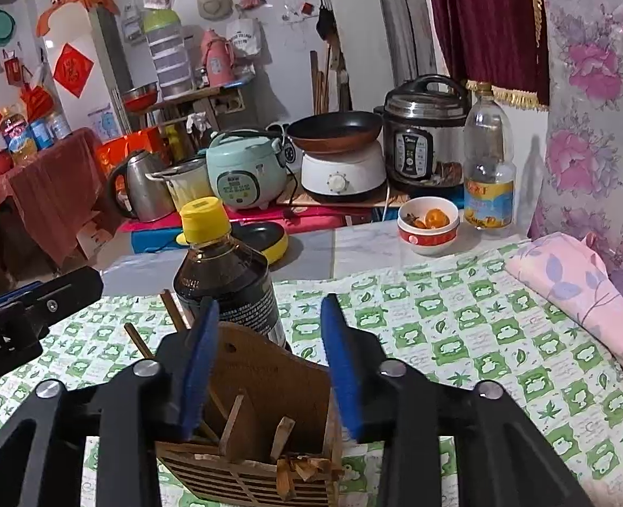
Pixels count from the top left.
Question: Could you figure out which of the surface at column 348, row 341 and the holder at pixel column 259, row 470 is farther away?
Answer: The holder at pixel column 259, row 470, it's more distant.

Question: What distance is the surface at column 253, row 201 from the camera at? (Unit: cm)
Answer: Maybe 85.4 centimeters.

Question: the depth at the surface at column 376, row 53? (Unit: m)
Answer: Roughly 1.776 meters from the viewpoint.

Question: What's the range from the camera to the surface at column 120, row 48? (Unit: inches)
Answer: The depth is 72.4 inches.

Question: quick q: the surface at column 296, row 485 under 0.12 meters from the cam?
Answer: no

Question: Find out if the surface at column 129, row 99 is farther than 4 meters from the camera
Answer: no

